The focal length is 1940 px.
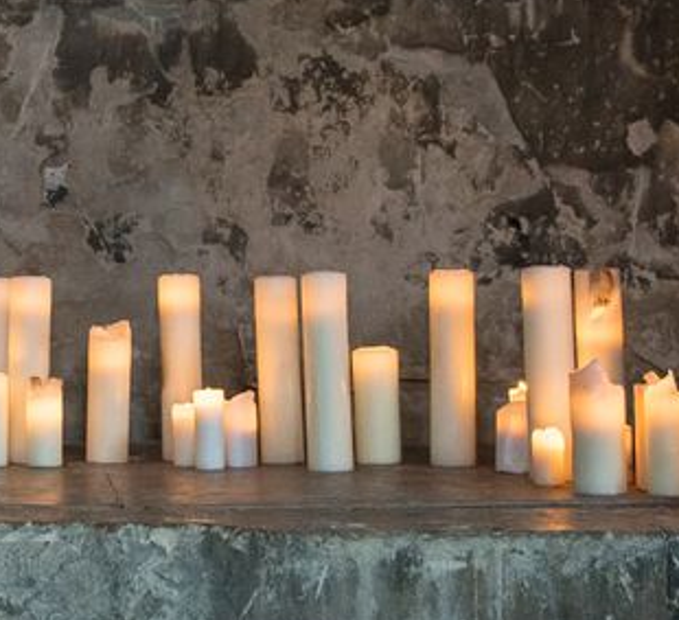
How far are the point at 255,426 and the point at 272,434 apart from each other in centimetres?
5

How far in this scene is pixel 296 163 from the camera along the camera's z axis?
5.18 m

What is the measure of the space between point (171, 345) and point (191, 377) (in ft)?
0.28

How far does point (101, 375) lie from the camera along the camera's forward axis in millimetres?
4293

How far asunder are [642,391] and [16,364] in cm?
143

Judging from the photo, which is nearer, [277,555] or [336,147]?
[277,555]

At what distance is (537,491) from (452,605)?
2.11ft

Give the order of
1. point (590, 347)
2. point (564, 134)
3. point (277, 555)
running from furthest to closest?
1. point (564, 134)
2. point (590, 347)
3. point (277, 555)

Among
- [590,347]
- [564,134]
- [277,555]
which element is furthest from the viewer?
[564,134]

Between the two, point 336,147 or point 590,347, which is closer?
point 590,347

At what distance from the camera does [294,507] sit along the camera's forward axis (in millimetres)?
3453

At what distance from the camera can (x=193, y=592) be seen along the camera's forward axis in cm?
316

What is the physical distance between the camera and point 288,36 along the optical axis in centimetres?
518

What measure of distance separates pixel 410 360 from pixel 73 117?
1127 millimetres

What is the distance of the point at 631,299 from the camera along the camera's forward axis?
4.84 metres

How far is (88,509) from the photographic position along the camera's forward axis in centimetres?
337

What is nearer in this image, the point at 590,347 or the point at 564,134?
the point at 590,347

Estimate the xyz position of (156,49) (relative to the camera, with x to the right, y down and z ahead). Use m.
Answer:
(-0.50, -0.71, 5.23)

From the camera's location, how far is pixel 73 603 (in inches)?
125

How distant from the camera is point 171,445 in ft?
14.1

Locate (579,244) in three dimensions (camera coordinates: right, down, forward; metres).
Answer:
(0.60, -0.17, 4.90)

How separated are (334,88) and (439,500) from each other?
6.07 feet

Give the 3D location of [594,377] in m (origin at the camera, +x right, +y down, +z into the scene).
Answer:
(0.47, 0.13, 3.63)
